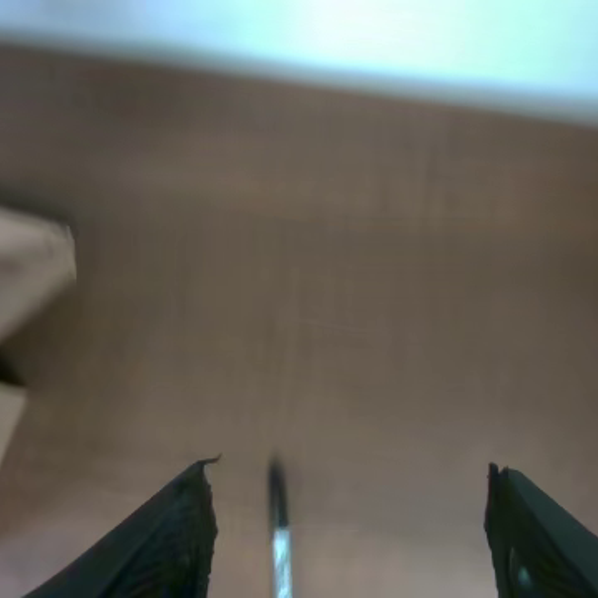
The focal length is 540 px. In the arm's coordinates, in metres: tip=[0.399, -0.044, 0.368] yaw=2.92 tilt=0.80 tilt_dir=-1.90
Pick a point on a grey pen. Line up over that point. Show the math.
Grey pen: pixel (279, 507)
Going straight down, the gripper lands at: (306, 499)
Error right in the image ≈ -0.021 m
Error up in the image ≈ -0.006 m
Image right, in the arm's axes = (cos(yaw), sin(yaw)) = (cos(2.92), sin(2.92)) = (-0.976, 0.220)
Image up, in the arm's axes = (-sin(yaw), cos(yaw)) = (-0.220, -0.976)
Move = error right * image right + error up * image up = -0.021 * (-0.976, 0.220) + (-0.006) * (-0.220, -0.976) = (0.022, 0.001) m
New position = tip + move = (0.399, -0.044) + (0.022, 0.001) = (0.421, -0.043) m
Length of the move = sqrt(0.022^2 + 0.001^2) = 0.022 m
Lined up before moving (within 0.02 m)? 0.022 >= 0.02, so no
